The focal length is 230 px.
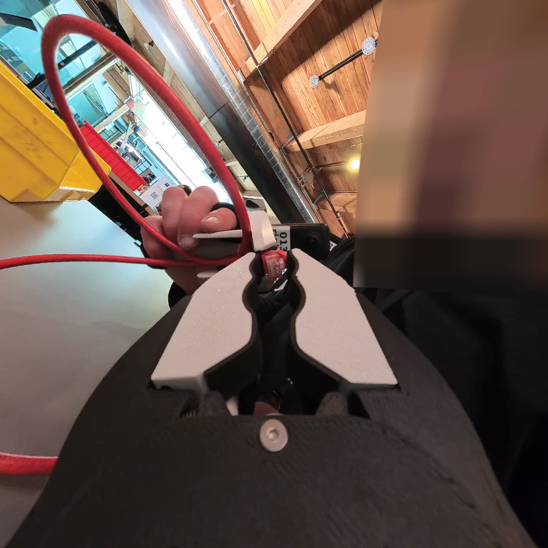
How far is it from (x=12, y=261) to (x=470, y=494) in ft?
0.765

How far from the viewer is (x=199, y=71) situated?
3486 mm

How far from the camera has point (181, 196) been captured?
205 mm

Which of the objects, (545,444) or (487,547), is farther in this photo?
(545,444)

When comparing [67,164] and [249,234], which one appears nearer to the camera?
[249,234]

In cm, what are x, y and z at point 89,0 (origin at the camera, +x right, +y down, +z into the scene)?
(-394.1, -586.7, 497.1)

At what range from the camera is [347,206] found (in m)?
4.242

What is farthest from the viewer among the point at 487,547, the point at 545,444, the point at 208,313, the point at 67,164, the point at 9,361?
the point at 67,164

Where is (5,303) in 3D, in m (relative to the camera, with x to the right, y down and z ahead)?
(-0.185, 0.019, 0.162)

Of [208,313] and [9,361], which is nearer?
[208,313]

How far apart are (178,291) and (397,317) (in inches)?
10.97

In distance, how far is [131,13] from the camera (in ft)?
16.143

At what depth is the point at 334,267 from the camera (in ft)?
1.288

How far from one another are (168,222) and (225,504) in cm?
19.6

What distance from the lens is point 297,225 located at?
0.277 metres

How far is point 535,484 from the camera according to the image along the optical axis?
0.170 meters

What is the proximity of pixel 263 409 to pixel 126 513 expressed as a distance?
22.1 centimetres

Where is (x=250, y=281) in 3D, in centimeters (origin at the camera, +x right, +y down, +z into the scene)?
(-1.0, 0.3, 10.0)

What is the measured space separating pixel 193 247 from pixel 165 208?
0.044m

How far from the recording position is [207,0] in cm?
316.6

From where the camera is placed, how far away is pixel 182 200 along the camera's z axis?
0.667ft

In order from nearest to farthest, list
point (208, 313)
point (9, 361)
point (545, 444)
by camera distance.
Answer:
point (208, 313) → point (9, 361) → point (545, 444)

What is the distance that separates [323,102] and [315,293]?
410.8 centimetres
